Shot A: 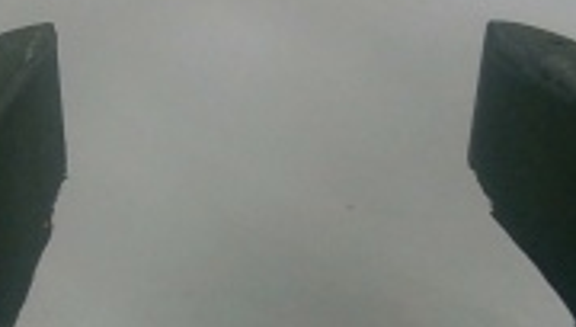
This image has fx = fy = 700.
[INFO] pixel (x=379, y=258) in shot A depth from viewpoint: 15.5 cm
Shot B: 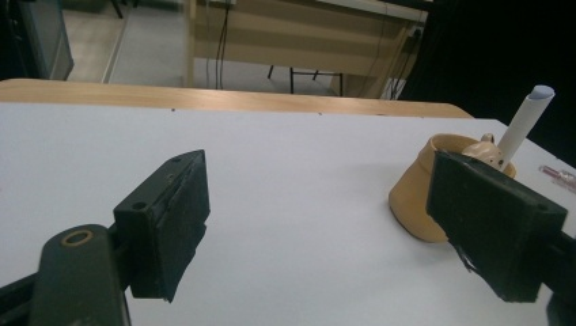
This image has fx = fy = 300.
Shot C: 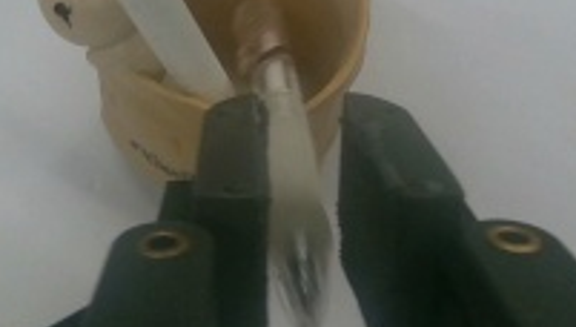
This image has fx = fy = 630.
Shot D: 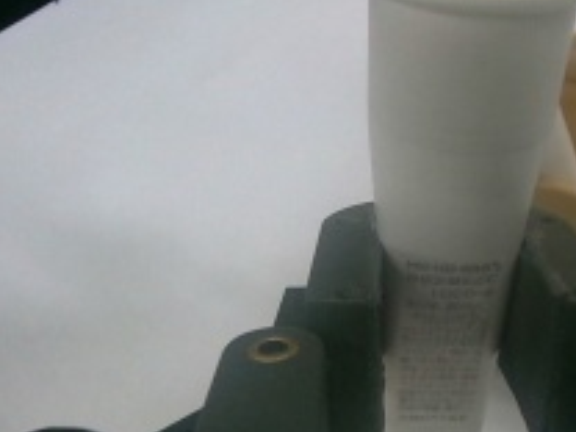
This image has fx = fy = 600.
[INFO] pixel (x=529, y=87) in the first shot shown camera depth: 9.0 cm
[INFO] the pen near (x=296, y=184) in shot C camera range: 10.6 cm
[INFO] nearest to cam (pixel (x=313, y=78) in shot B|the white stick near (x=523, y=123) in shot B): the white stick near (x=523, y=123) in shot B
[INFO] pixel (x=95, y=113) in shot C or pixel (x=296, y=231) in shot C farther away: pixel (x=95, y=113) in shot C
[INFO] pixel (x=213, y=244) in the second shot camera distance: 21.9 cm
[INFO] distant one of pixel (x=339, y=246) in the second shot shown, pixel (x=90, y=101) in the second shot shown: pixel (x=90, y=101) in the second shot shown
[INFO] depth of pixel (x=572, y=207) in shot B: 37.9 cm
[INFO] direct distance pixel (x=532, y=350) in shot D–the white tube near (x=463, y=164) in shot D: 2.9 cm
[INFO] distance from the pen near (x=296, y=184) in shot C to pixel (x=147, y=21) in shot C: 5.9 cm
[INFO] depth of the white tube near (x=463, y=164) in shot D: 7.4 cm
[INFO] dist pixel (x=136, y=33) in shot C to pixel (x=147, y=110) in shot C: 2.4 cm
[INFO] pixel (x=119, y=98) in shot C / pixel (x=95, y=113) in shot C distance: 7.1 cm
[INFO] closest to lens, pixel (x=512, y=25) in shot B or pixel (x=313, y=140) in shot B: pixel (x=313, y=140) in shot B
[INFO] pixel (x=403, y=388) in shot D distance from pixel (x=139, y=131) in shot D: 27.2 cm
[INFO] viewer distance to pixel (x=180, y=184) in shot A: 15.9 cm
